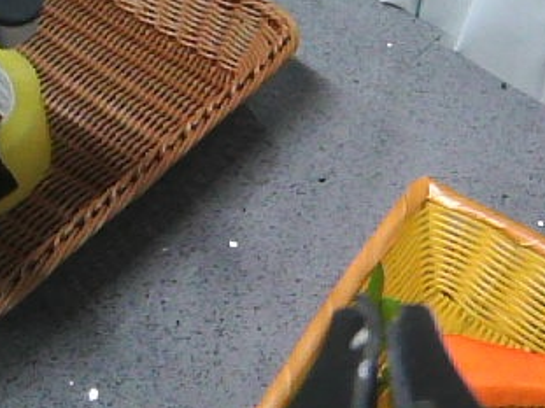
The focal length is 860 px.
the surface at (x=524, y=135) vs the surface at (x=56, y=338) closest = The surface at (x=56, y=338).
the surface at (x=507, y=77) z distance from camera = 68 centimetres.
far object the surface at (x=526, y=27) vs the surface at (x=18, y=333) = The surface at (x=526, y=27).
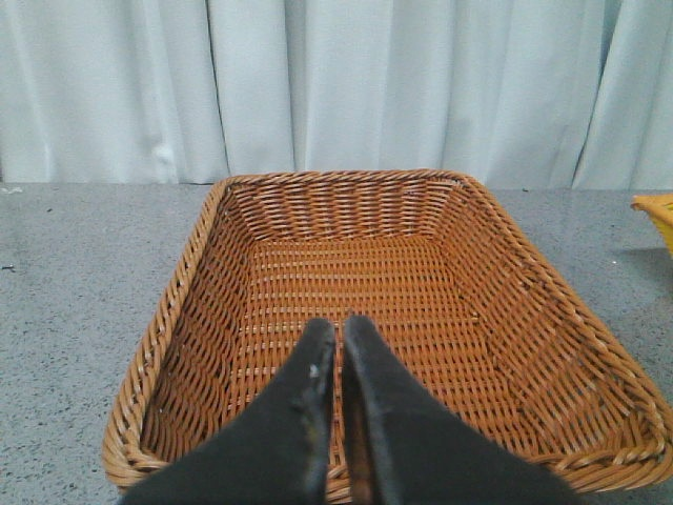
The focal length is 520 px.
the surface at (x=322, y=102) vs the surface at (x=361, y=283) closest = The surface at (x=361, y=283).
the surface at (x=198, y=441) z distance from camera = 27 centimetres.
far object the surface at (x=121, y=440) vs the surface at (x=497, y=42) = The surface at (x=497, y=42).
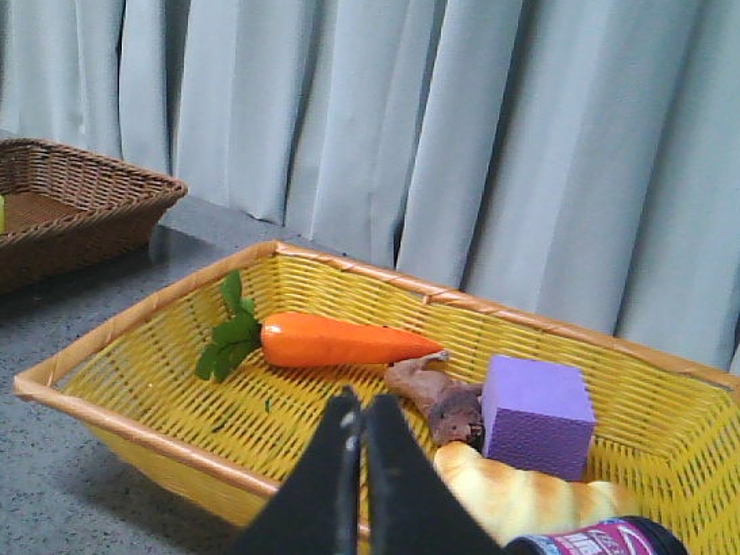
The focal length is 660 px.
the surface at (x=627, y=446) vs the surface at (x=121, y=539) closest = The surface at (x=121, y=539).
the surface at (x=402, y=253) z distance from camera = 74 centimetres.
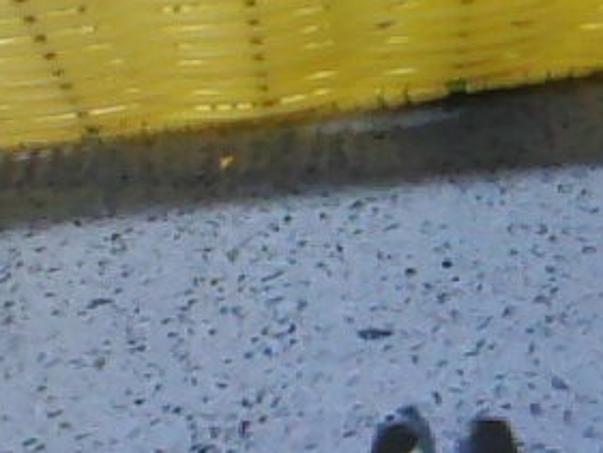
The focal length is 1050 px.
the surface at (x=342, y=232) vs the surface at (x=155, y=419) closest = The surface at (x=155, y=419).
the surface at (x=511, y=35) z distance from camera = 22 centimetres.
